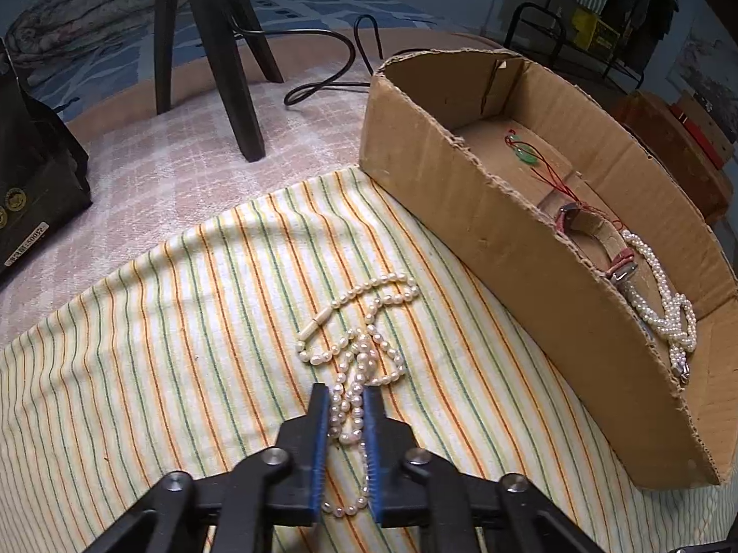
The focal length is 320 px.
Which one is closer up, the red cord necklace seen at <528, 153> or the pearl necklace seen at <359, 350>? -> pearl necklace
